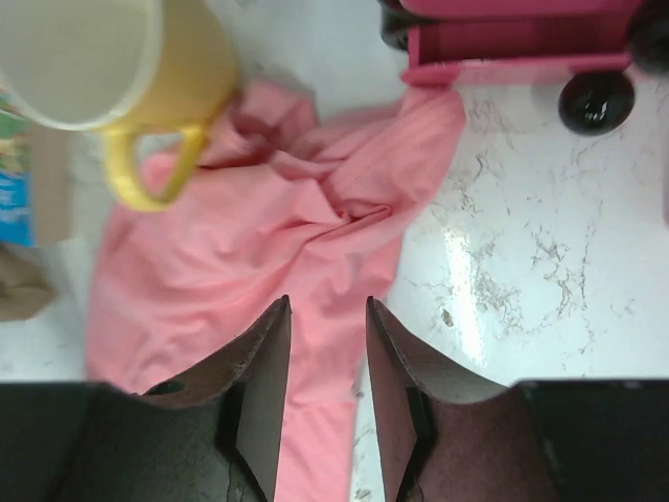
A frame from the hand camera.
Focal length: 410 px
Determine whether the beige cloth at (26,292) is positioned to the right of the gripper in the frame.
no
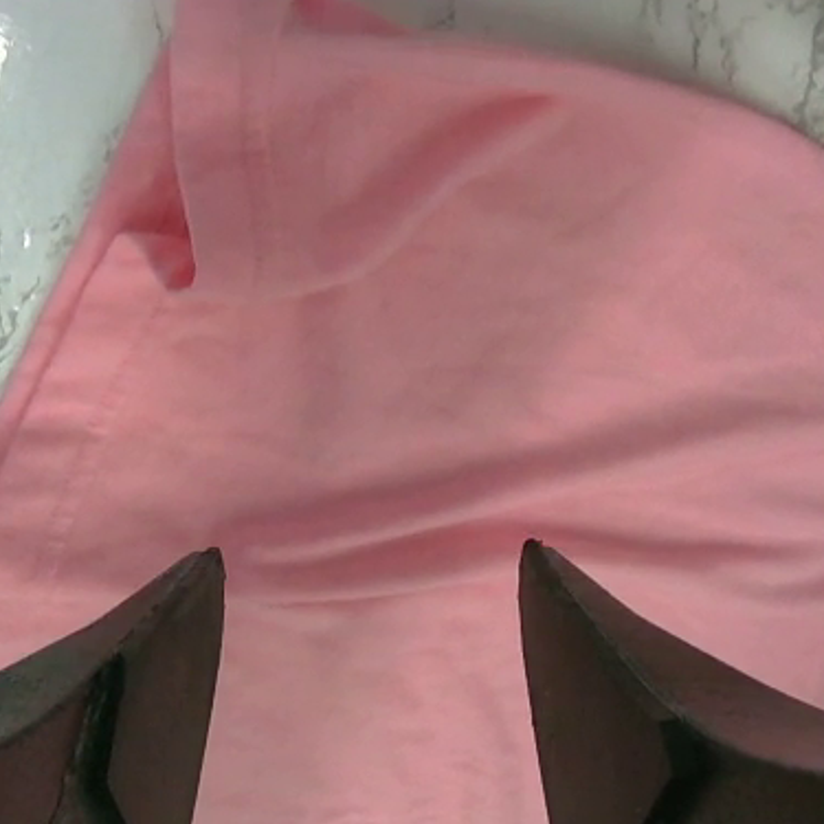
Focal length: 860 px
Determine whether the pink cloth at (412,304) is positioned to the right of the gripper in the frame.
yes
